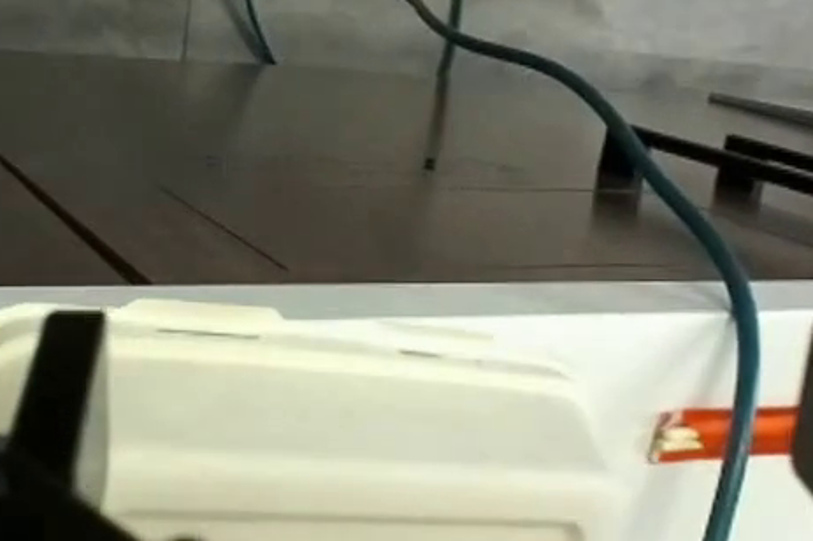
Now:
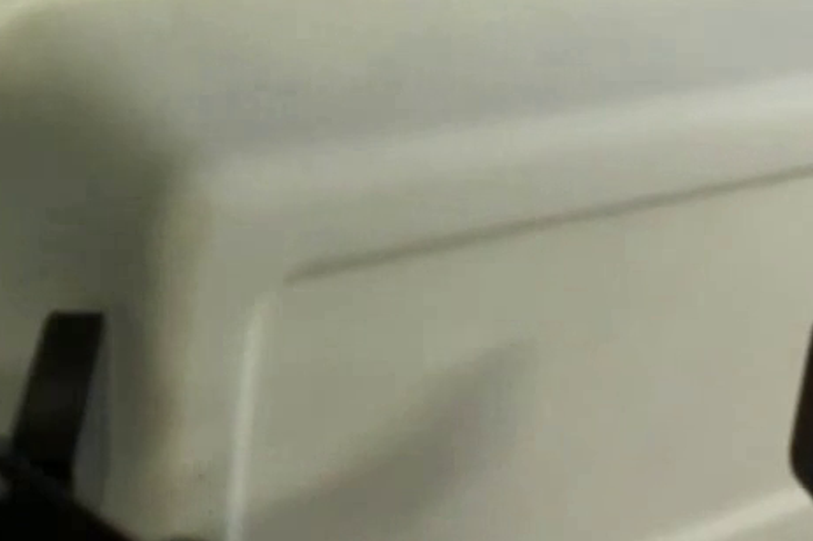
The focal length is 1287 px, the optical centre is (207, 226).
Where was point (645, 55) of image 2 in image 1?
[364, 435]
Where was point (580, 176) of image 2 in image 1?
[305, 494]
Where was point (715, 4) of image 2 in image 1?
[425, 414]
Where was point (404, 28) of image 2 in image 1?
[226, 397]
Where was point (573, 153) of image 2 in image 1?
[301, 480]
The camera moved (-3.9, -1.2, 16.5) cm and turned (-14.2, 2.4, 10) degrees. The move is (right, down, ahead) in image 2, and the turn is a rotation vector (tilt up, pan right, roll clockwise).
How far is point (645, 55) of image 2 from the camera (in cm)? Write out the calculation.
In image 1: (364, 435)
Lens distortion: small
Without the rotation = (364, 435) rotated by (14.2, -2.4, -10) degrees = (314, 90)
Disparity in x = 314 - 645 = -331 px
Pixels from centre = 314 - 207 = 107 px
Depth = (focal length × move right - pixels from centre × move ahead) / disparity = (1287 × (-3.9) - 107 × 16.5) / (-331) = (-5019.3 - 1765.5) / (-331) = -6784.8 / (-331) = 20.5 cm
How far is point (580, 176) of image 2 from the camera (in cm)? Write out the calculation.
In image 1: (305, 494)
Lens distortion: small
Without the rotation = (305, 494) rotated by (14.2, -2.4, -10) degrees = (266, 157)
Disparity in x = 266 - 580 = -314 px
Pixels from centre = 266 - 207 = 59 px
Depth = (focal length × move right - pixels from centre × move ahead) / disparity = (1287 × (-3.9) - 59 × 16.5) / (-314) = (-5019.3 - 973.5) / (-314) = -5992.8 / (-314) = 19.1 cm
